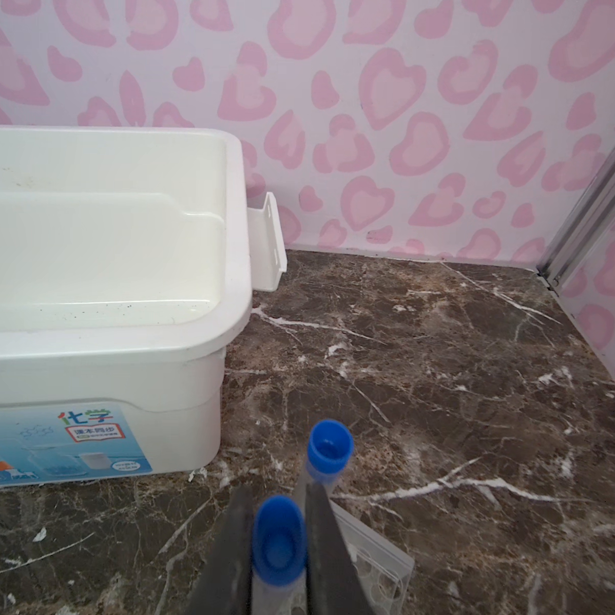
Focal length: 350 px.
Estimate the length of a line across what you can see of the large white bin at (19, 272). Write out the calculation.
True span ≈ 25.7 cm
Edges: (34, 127), (34, 482)
Apparent span = 482 − 127 = 355 px
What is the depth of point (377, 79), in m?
0.390
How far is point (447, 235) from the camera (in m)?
0.506
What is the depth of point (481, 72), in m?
0.380
